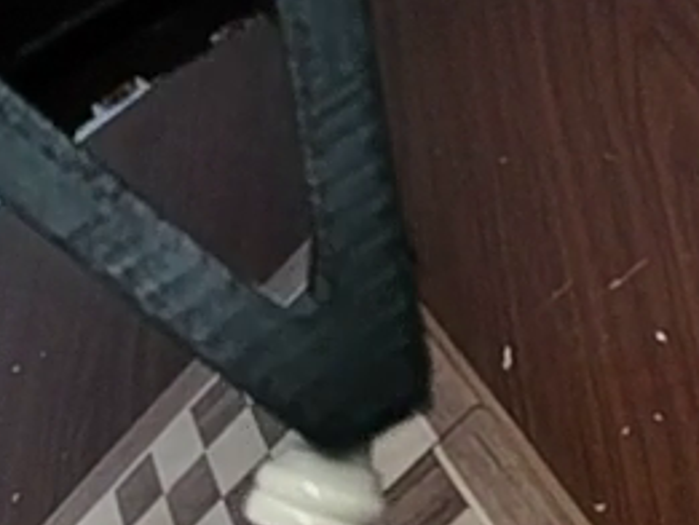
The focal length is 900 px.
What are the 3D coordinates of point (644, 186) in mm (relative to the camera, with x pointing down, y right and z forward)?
(-30, 116, 344)

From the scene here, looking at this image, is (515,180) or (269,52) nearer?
(515,180)

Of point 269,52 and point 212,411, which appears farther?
point 269,52

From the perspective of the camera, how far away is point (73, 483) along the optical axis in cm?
50.4

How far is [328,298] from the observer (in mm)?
94

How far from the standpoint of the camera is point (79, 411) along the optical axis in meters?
0.54

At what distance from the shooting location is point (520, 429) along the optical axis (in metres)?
0.33

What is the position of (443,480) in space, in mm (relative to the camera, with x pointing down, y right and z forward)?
(76, 32, 306)

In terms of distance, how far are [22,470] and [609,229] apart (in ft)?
1.33

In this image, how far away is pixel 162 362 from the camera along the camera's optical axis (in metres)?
0.50

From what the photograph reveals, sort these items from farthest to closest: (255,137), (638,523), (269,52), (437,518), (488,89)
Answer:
(269,52)
(255,137)
(488,89)
(437,518)
(638,523)

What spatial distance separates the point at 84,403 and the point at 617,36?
0.37 m

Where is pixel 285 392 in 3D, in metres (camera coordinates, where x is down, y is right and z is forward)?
(0.014, -0.007, 0.094)

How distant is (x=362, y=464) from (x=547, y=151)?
12.22 inches

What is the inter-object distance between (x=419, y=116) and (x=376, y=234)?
0.37 m

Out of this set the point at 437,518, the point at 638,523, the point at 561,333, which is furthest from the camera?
the point at 561,333

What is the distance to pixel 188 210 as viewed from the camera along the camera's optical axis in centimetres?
56.8

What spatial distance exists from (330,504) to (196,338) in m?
0.02

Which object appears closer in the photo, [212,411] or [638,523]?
[638,523]

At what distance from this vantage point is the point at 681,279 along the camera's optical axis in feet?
1.02

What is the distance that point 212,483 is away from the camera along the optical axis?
0.39 metres

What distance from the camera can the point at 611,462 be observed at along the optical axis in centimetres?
29.5

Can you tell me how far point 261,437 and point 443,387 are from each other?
94 millimetres
